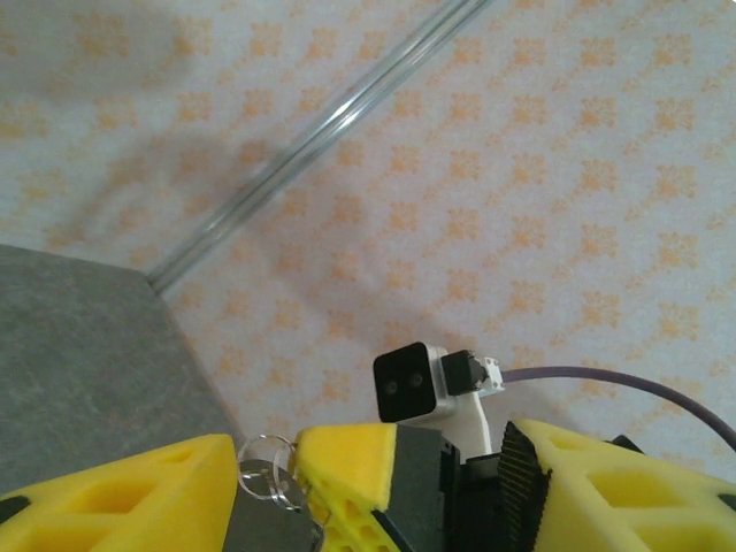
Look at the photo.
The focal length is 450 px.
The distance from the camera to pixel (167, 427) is 22.6 inches.
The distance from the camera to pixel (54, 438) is 17.2 inches.
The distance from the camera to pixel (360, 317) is 27.8 inches.
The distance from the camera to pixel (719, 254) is 22.8 inches.
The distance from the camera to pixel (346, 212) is 29.0 inches.
